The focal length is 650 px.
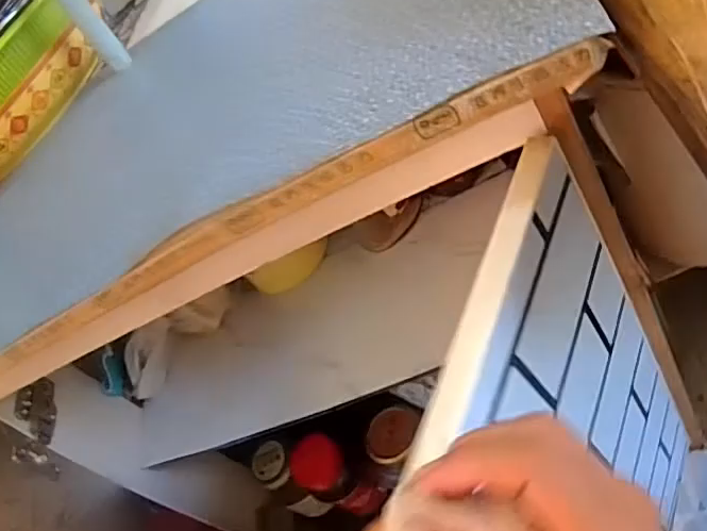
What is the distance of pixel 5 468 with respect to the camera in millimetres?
582

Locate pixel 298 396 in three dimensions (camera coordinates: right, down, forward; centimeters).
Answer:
(-6.6, 14.9, 74.1)

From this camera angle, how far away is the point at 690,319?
92.3cm

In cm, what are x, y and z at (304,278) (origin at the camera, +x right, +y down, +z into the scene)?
(-6.2, 1.6, 81.8)

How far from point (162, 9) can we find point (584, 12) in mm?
600

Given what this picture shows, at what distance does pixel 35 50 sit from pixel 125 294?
408 mm

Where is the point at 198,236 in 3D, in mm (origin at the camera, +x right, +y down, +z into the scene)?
(-89, -15, 364)

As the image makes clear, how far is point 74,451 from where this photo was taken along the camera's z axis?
0.703m

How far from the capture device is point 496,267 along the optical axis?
1.102 feet

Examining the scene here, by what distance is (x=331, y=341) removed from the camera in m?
0.756

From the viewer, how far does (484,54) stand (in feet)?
1.017

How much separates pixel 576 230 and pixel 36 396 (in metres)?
0.618

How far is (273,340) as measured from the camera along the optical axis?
2.641ft

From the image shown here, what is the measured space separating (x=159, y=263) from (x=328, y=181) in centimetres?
11.9

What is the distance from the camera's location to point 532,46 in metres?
0.294

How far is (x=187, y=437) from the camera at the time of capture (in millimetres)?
785
